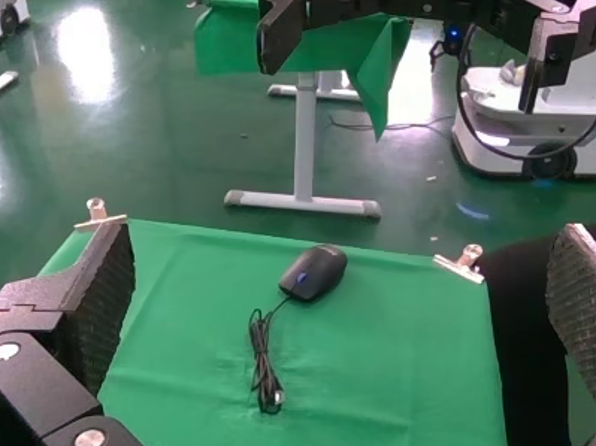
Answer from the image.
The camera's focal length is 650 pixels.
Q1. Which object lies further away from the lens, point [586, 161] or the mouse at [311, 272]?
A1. point [586, 161]

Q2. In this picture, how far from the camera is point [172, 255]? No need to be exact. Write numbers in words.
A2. ninety-one centimetres

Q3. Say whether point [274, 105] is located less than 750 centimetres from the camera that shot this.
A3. yes

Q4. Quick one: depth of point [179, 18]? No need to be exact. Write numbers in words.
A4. four hundred twenty centimetres

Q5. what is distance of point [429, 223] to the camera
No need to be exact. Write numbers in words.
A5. two hundred thirty centimetres

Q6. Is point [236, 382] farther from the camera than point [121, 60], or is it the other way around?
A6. point [121, 60]

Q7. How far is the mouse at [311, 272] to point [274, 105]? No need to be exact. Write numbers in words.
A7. two hundred forty-one centimetres

